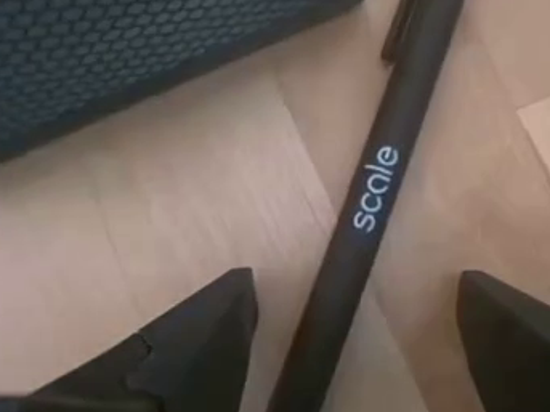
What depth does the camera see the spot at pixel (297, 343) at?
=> I'd estimate 9.8 cm.
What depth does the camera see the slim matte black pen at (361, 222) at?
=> I'd estimate 10.0 cm.
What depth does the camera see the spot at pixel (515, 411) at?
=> I'd estimate 7.8 cm.
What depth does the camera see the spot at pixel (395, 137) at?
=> I'd estimate 10.3 cm.
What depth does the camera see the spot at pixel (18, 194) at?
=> I'd estimate 10.9 cm.
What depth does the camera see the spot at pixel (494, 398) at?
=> I'd estimate 8.6 cm.
